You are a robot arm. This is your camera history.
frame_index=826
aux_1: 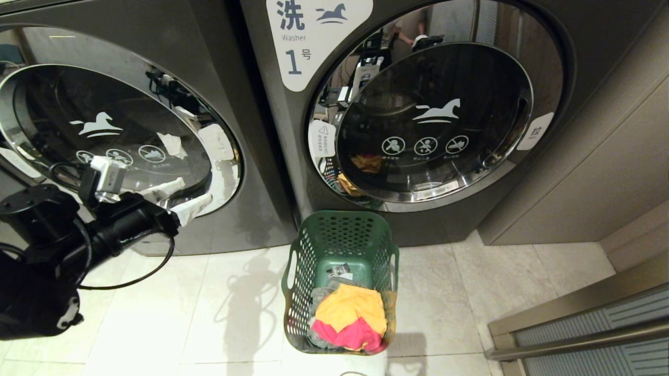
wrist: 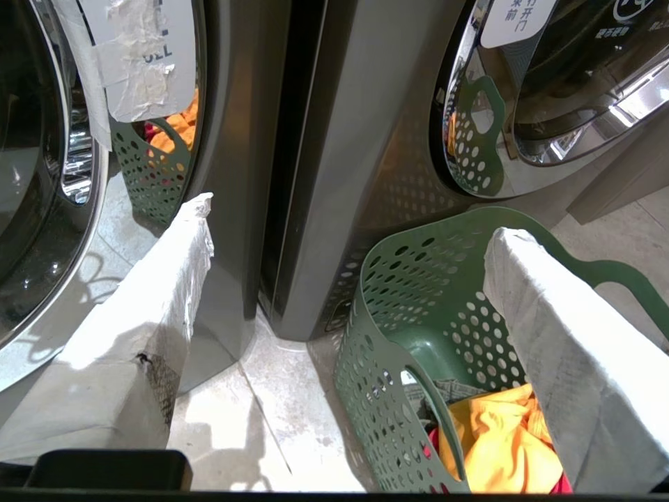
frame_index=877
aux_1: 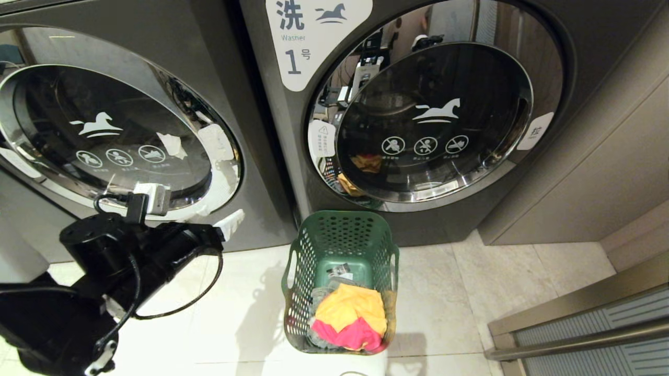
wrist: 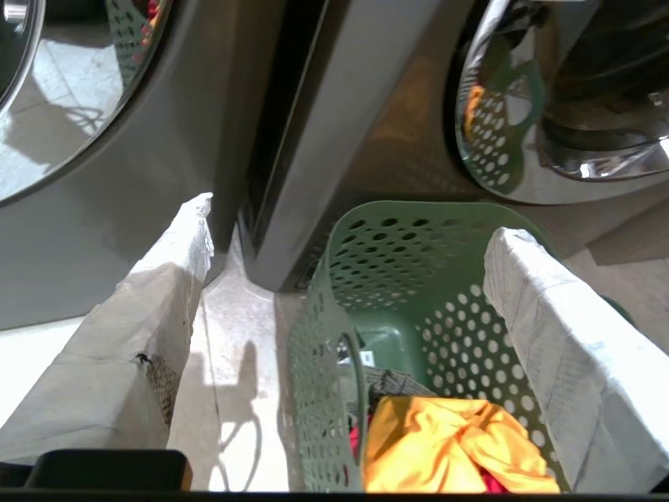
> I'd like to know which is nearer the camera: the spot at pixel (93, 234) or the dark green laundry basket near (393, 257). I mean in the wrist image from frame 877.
spot at pixel (93, 234)
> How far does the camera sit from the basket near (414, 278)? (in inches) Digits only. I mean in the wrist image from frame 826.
23.3
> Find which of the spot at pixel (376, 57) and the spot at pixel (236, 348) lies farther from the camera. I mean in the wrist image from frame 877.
spot at pixel (236, 348)
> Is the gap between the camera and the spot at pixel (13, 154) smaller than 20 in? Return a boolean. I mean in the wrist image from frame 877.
True
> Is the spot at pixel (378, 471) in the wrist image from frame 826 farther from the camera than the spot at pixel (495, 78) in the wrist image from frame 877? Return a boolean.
True
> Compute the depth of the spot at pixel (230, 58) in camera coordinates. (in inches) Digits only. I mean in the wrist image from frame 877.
11.2
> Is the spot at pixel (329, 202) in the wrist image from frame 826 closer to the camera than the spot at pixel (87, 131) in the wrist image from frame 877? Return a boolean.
False
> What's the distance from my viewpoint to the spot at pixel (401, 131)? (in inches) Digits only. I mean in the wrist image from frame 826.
14.1
